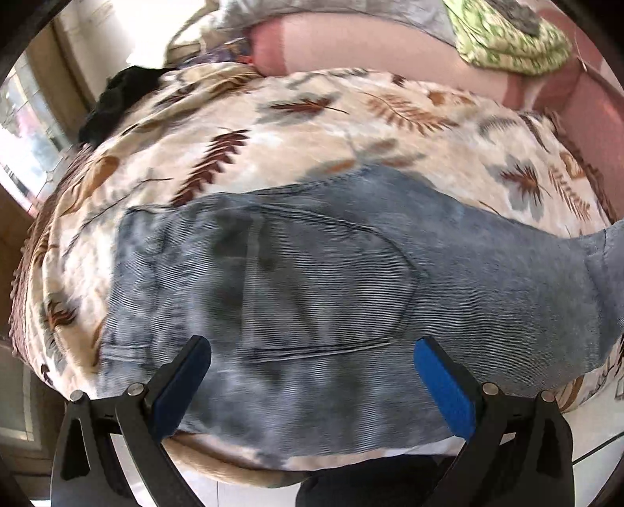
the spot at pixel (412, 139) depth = 29.5 cm
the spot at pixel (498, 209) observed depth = 23.1 cm
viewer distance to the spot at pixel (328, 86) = 39.6 cm
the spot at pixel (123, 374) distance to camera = 11.7 cm
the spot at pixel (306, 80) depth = 42.5 cm
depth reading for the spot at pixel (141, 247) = 16.5 cm
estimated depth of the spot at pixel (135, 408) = 4.5 cm
